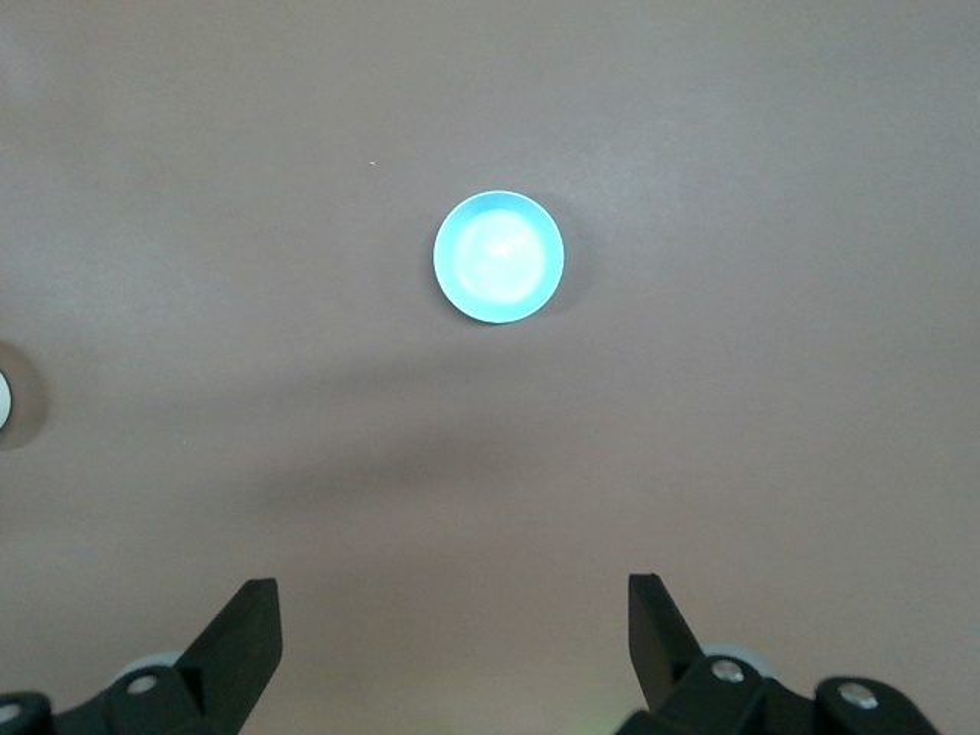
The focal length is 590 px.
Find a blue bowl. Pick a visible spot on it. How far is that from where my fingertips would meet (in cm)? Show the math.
Where the fingertips would meet: at (454, 585), depth ≈ 16.4 cm
Blue bowl: at (499, 256), depth ≈ 58.0 cm
Ahead = object depth − fingertip depth = 58.0 − 16.4 = 41.6 cm
Right of the fingertips ≈ 1.7 cm
Down from the fingertips ≈ -17.1 cm
Straight-line distance = √(ahead² + right² + down²) = √(41.6² + 1.7² + (-17.1)²) = 45.0 cm
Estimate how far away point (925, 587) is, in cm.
63.8
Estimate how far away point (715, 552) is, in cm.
63.7
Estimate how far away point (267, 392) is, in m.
0.621
